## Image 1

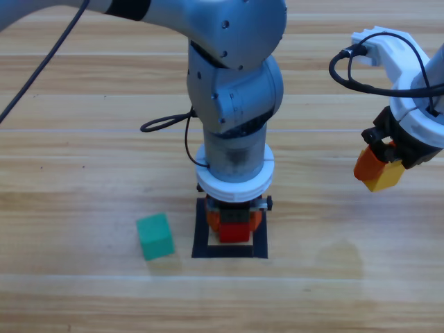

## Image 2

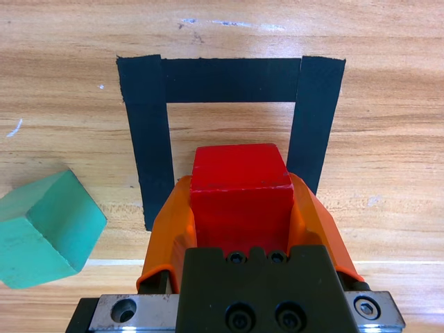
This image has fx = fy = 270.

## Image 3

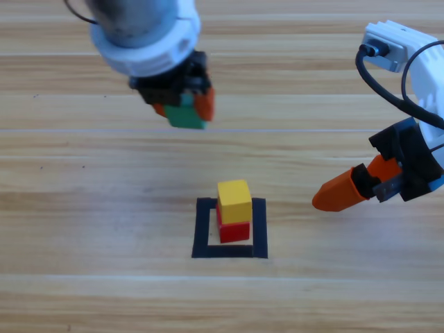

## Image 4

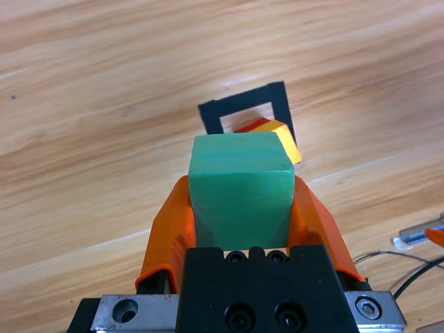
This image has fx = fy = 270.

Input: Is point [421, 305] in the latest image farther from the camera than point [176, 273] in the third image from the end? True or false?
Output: True.
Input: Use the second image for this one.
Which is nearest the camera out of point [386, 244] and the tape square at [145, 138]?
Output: tape square at [145, 138]
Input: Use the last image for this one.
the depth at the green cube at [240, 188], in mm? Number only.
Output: 111
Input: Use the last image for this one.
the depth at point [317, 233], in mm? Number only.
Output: 96
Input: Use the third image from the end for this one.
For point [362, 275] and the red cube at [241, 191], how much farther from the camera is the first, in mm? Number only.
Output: 91
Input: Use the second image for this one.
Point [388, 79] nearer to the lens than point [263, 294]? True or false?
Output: False.
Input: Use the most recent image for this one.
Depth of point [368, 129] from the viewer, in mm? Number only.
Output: 338
